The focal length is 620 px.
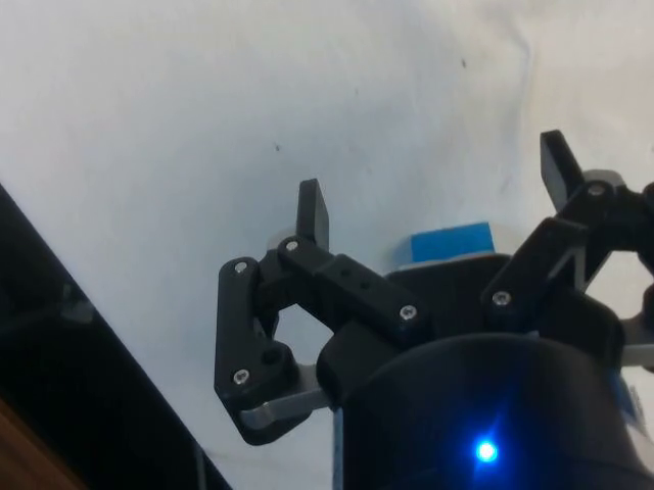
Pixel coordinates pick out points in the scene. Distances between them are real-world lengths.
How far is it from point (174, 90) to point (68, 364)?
4.318 feet

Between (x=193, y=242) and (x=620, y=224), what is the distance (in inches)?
11.74

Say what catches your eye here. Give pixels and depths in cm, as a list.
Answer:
- blue block [451, 246]: 38.1 cm

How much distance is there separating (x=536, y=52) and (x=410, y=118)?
2.82 inches

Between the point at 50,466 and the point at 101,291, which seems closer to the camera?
the point at 101,291

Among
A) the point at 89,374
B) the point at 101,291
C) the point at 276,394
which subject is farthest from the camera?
the point at 89,374

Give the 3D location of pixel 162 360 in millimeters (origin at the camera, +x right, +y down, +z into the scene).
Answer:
(-132, 83, 496)

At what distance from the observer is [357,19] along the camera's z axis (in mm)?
312

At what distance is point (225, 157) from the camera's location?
0.37m

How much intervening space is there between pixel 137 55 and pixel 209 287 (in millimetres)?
169

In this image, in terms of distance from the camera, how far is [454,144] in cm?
35.3

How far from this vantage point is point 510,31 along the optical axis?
1.018 feet

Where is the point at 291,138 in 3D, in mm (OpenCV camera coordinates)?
(-22, -68, 358)

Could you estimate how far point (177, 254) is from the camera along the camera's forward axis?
42.2cm

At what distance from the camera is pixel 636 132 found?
342 millimetres

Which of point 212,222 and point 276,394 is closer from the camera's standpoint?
point 276,394

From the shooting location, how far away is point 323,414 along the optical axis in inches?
20.82

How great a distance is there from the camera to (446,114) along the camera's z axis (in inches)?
13.45
